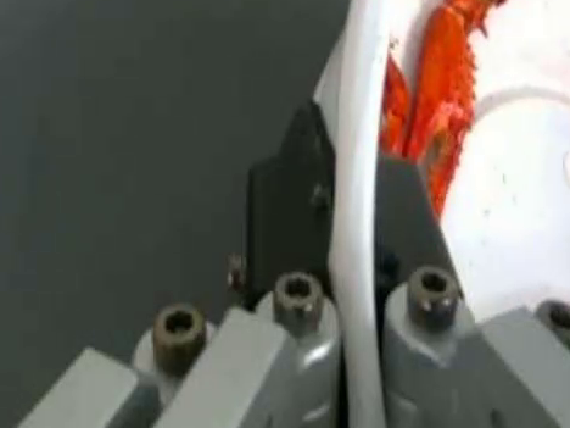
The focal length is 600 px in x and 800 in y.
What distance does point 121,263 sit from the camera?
0.226 m

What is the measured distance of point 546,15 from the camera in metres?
0.212

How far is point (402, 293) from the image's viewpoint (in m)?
0.107

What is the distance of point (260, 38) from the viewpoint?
0.273m

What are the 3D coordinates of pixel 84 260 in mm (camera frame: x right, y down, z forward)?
(-75, 13, 222)

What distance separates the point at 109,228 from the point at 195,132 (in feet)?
0.157

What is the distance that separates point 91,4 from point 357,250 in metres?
0.187

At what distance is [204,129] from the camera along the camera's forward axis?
0.252m

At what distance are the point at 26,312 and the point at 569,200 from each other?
0.635 ft

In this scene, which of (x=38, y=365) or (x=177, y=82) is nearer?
(x=38, y=365)

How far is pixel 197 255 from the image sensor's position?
237 millimetres

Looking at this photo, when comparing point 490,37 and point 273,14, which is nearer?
point 490,37

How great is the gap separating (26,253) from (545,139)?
0.189 m

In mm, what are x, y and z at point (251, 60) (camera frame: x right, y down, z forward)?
(-15, -53, 268)

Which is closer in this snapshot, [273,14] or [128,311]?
[128,311]

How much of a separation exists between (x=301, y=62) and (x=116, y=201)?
0.329ft

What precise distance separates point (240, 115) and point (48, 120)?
80mm

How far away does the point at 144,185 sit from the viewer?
0.237m

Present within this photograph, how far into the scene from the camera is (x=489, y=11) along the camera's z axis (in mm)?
204

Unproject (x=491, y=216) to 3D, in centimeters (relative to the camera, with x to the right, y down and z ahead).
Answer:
(6.8, 0.0, 19.8)

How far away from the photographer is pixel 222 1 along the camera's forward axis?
0.890 ft
